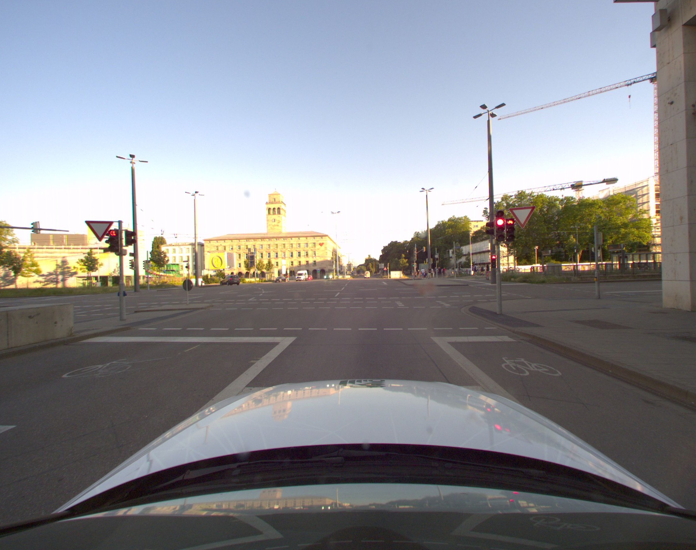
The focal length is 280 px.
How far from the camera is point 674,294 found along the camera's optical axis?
359 inches

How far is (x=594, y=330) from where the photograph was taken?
260 inches

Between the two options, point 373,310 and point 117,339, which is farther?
point 373,310

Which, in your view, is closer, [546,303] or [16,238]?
[546,303]

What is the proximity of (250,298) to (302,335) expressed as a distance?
12215mm

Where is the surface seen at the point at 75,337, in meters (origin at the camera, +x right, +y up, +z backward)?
(-6.37, -1.43, -6.83)

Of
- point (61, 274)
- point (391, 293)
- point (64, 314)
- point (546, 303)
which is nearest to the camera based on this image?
point (64, 314)

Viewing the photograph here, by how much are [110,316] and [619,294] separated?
25.0m

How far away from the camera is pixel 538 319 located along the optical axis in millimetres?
8443

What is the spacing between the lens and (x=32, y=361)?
211 inches

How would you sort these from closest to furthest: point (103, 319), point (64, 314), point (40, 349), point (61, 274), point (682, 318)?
point (40, 349), point (64, 314), point (682, 318), point (103, 319), point (61, 274)

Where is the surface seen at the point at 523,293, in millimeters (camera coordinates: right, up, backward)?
(10628, -1075, -16569)

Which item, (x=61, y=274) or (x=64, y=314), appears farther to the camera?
(x=61, y=274)

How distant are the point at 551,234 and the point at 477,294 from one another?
238 feet

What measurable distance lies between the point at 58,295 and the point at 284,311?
3325 centimetres

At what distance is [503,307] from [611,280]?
62.6 feet

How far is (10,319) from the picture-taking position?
19.1 feet

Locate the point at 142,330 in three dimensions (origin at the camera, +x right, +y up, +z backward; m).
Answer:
(-5.64, -1.52, -7.95)

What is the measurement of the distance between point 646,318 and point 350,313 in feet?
29.6

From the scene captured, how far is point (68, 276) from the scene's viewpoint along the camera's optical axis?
62.3 m

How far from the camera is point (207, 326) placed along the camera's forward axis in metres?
8.68

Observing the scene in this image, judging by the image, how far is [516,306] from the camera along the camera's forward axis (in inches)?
449

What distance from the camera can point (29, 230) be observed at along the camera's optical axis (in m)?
21.3
